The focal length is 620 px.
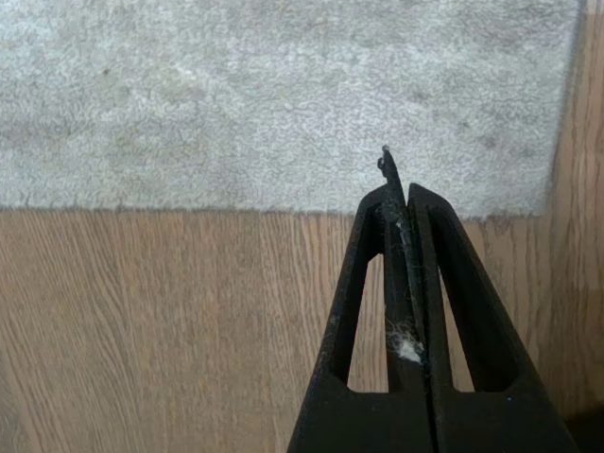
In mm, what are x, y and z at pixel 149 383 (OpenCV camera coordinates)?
(-146, 153, 603)

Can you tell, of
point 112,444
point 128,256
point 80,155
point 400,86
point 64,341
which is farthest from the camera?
point 112,444

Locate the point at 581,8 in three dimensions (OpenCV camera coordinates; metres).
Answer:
(0.195, -0.152, 0.414)

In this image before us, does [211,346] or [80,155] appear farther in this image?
[211,346]

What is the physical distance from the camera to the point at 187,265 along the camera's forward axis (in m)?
0.540

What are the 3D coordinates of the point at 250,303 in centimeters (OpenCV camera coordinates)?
(-4.5, 6.9, 55.0)

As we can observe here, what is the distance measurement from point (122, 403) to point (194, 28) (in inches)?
14.72

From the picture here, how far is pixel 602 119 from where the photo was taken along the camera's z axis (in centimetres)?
45.0

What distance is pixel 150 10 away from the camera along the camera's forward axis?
1.460ft

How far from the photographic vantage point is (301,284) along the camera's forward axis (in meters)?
0.537

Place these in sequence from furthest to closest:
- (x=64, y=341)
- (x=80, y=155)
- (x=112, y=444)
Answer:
(x=112, y=444)
(x=64, y=341)
(x=80, y=155)

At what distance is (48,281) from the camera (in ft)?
1.857

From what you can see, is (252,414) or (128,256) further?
(252,414)

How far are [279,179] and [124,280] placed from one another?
17.7 cm

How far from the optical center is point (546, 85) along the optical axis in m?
0.430

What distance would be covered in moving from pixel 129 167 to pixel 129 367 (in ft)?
0.682

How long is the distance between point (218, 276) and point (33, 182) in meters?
0.168

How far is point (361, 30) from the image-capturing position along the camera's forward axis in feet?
1.416

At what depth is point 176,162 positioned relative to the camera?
1.608 ft

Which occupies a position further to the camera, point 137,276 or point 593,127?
point 137,276

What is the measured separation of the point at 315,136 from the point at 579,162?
0.209 m

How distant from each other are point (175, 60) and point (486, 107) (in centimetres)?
22.9

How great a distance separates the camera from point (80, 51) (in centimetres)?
46.4
